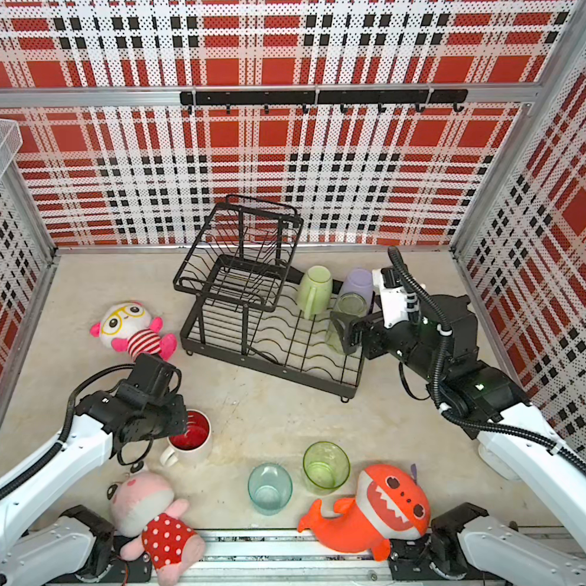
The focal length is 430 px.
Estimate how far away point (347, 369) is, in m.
0.970
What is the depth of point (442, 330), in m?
0.534
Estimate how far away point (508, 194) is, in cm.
105.6
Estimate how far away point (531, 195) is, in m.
0.969
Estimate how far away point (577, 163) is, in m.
0.839
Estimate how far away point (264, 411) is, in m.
0.933
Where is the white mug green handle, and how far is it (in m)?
(314, 292), 0.991 m
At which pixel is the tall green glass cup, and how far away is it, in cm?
(344, 302), 91.6 cm
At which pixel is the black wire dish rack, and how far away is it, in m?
(247, 309), 0.813 m
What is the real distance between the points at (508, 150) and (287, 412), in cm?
78.9
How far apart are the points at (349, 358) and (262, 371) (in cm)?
20.1
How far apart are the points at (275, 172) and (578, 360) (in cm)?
76.6
